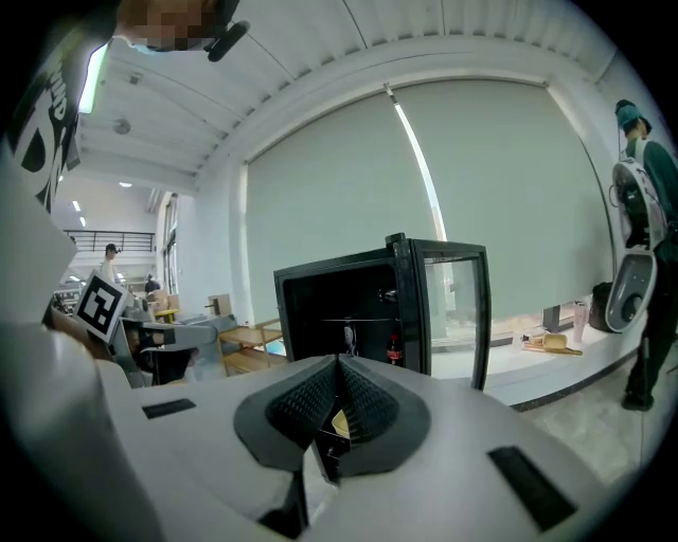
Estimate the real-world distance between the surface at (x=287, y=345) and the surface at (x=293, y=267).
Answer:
A straight line from the surface at (x=287, y=345) to the surface at (x=293, y=267) would be 24.1 cm long.
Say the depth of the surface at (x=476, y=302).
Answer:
By my estimate, the surface at (x=476, y=302) is 40.8 cm from the camera.
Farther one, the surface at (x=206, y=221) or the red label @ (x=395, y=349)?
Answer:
Of the surface at (x=206, y=221) and the red label @ (x=395, y=349), the more remote from the camera is the surface at (x=206, y=221).
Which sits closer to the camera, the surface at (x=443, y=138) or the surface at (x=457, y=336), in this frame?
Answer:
From the camera's viewpoint, the closer of the surface at (x=443, y=138) and the surface at (x=457, y=336) is the surface at (x=457, y=336).
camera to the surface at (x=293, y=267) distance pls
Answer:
In camera coordinates, the surface at (x=293, y=267) has a depth of 42.9 cm.
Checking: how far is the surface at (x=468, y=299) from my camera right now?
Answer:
From the lens, the surface at (x=468, y=299) is about 39.2 cm away.
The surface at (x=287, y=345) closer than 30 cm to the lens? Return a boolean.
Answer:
false
